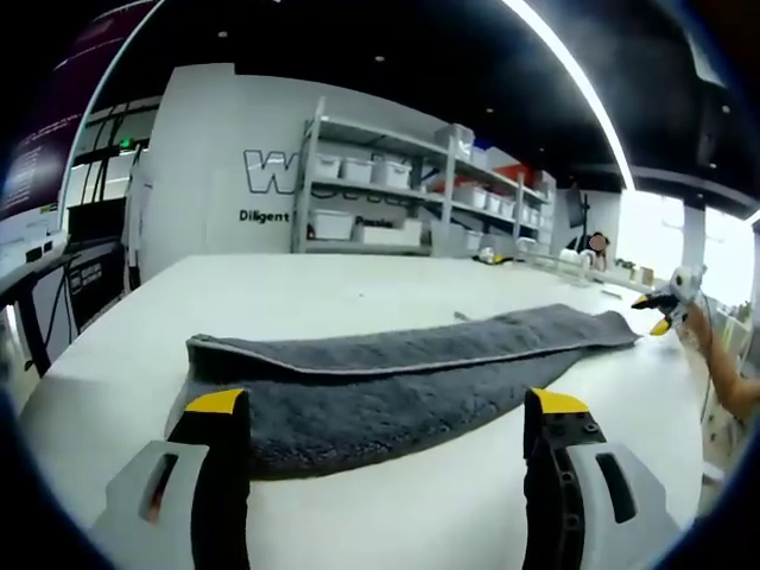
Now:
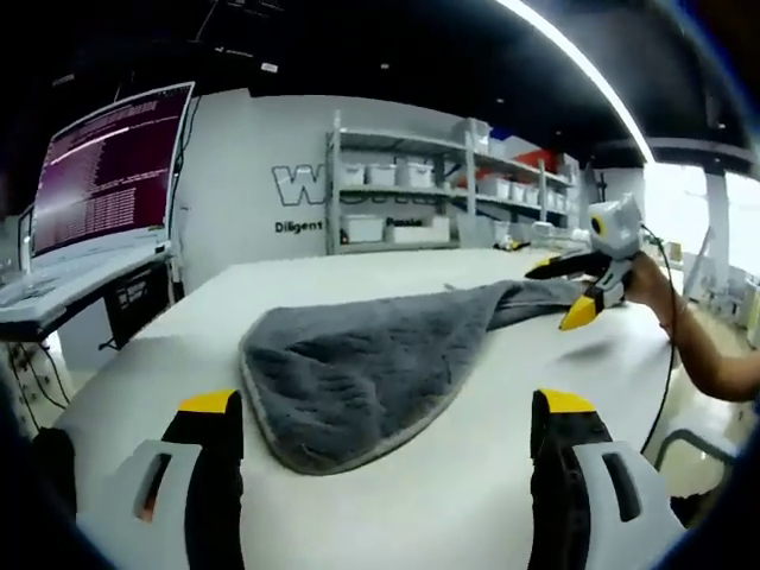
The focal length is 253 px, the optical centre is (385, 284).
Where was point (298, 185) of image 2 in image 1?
[269, 172]
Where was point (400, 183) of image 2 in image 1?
[376, 181]
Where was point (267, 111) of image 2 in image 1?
[248, 90]
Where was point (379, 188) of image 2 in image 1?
[354, 184]
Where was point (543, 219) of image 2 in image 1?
[516, 232]
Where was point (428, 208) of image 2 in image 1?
[400, 210]
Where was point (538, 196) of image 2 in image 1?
[513, 209]
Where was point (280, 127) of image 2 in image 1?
[259, 109]
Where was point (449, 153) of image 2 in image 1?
[429, 157]
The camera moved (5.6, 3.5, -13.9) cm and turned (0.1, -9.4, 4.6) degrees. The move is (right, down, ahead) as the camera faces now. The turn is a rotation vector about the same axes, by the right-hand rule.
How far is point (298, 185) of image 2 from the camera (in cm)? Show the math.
In image 1: (269, 172)
Lens distortion: too large to triangulate
Depth by eye ≈ 252.0 cm
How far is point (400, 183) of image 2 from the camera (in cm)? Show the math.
In image 1: (376, 181)
Lens distortion: small
Without the rotation = (376, 181) rotated by (-0.1, 9.4, -4.6) degrees = (409, 180)
Shift in x = 409 - 400 = 9 px, too small to triangulate
Depth by eye ≈ 245.3 cm
